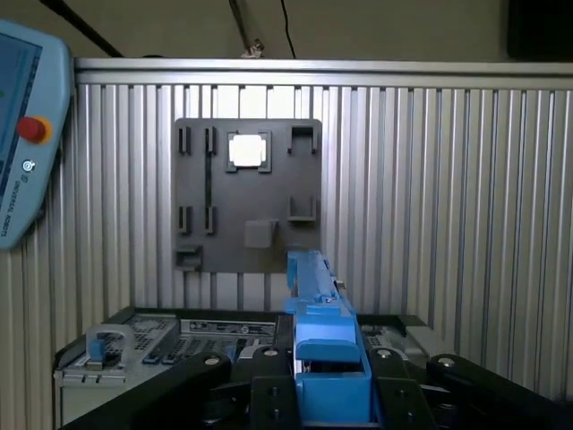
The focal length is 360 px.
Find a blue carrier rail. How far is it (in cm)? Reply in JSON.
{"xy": [330, 336], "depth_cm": 11.8}
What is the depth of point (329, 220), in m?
0.507
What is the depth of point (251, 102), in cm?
50.1
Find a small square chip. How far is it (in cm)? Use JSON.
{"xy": [248, 150], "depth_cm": 48.4}
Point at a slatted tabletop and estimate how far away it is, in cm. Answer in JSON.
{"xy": [448, 179], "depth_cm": 50.7}
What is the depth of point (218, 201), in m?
0.497
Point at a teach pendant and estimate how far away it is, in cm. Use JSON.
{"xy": [27, 152], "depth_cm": 46.3}
